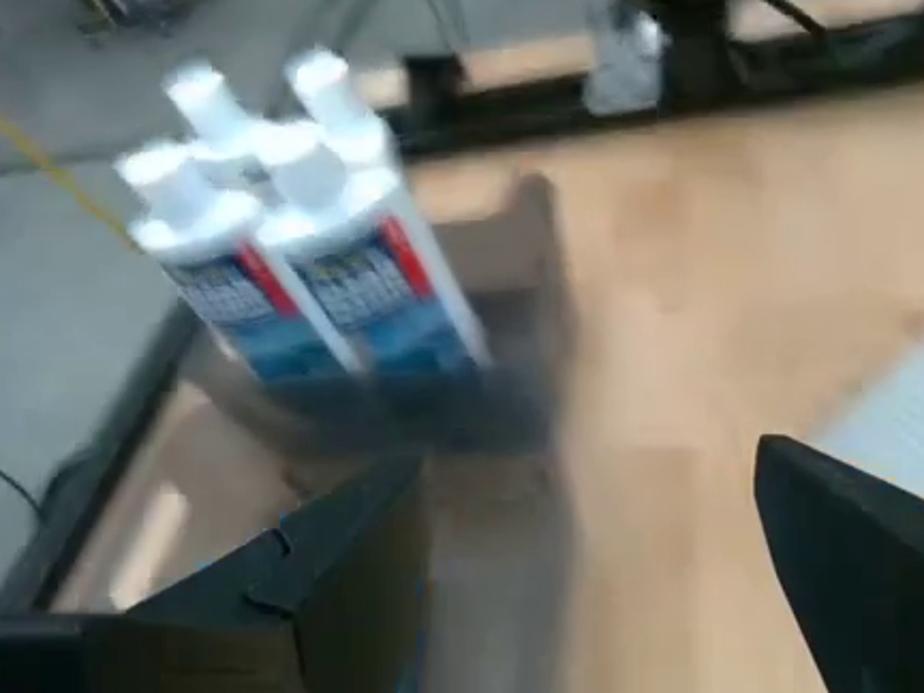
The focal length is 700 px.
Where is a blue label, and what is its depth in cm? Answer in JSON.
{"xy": [371, 287], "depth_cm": 30.5}
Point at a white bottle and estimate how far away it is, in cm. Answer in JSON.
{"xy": [345, 238], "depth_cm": 28.4}
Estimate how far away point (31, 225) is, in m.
2.625
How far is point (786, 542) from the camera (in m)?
0.096
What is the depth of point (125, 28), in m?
3.764
